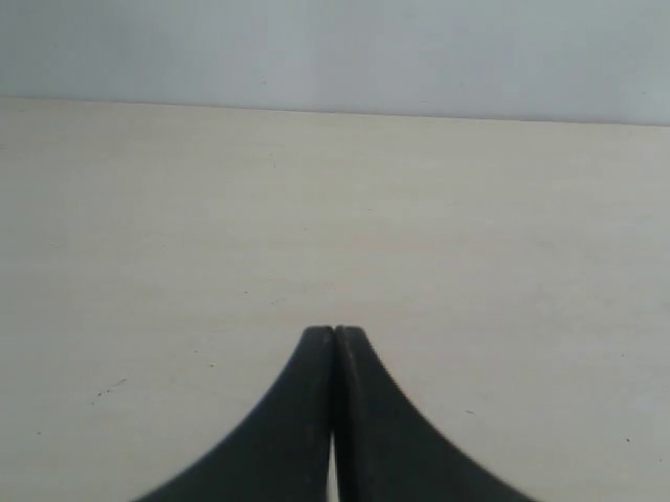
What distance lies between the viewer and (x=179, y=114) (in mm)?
626

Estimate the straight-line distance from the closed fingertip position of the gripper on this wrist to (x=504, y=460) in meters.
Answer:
0.214

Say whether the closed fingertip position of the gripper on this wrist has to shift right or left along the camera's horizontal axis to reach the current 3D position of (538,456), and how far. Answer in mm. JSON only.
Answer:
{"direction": "right", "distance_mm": 113}

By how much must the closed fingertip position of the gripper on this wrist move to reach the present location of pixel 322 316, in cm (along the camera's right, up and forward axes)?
(-0.9, -3.1, 24.7)

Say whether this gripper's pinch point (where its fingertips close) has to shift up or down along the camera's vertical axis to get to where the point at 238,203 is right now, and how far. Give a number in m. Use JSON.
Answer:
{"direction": "up", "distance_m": 0.054}

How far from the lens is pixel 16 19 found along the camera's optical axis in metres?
0.580

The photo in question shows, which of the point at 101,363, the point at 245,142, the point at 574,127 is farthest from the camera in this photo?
the point at 574,127

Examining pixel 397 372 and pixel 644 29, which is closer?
pixel 397 372

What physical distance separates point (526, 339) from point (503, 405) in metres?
0.063

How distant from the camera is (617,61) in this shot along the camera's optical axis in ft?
2.143

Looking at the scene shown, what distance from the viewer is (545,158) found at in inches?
23.16

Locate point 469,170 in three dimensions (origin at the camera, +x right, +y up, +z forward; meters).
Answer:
(0.147, 0.061, 0.555)

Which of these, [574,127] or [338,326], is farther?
[574,127]

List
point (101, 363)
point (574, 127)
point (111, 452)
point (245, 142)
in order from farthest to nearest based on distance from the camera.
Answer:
1. point (574, 127)
2. point (245, 142)
3. point (101, 363)
4. point (111, 452)

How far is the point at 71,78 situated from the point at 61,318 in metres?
0.385

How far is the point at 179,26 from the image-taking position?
59.3 cm

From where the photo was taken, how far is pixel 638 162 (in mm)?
594

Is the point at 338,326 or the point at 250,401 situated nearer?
the point at 250,401

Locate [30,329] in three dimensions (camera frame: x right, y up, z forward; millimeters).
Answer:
(-199, -67, 342)

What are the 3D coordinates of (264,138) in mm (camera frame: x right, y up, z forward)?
(-79, 102, 590)

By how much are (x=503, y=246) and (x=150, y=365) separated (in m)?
0.298

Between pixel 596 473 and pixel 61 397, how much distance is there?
0.998 ft

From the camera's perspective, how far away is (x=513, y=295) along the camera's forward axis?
1.304 ft

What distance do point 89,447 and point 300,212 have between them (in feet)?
0.830

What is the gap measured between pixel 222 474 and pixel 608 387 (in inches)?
13.22

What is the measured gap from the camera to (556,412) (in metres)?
0.314

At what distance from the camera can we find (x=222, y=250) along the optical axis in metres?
0.420
